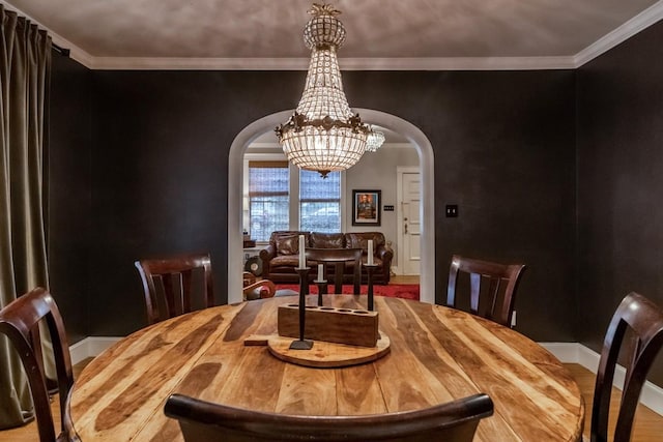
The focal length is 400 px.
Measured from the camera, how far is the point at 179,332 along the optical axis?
1.51 metres

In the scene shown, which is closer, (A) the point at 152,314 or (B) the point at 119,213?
(A) the point at 152,314

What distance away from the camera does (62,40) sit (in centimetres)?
299

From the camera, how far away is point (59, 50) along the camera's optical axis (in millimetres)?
2877

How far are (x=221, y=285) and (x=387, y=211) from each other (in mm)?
5013

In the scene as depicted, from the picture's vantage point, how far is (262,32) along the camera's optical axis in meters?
2.84

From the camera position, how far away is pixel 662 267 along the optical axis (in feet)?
8.19

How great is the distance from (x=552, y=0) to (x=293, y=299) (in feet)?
7.68

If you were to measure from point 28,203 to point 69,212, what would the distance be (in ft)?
2.27

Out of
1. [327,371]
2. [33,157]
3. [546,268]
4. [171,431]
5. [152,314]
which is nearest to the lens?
[171,431]

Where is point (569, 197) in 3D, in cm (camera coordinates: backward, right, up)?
(-335, 200, 20)

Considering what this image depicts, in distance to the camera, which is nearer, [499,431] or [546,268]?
[499,431]

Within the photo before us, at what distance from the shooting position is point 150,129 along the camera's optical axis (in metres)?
3.39

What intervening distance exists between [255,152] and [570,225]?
6.02 metres

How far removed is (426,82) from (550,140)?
1153 mm

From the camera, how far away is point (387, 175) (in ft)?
25.9

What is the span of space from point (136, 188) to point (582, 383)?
12.5 feet

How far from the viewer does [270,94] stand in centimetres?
340

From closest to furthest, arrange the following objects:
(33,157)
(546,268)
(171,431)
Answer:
(171,431) < (33,157) < (546,268)

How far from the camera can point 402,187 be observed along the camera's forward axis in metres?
7.88

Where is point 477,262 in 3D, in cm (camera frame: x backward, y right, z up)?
(-202, 74, -21)

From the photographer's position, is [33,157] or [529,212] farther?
[529,212]

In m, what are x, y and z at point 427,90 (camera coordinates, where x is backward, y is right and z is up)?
(-3.40, 0.82, 1.11)
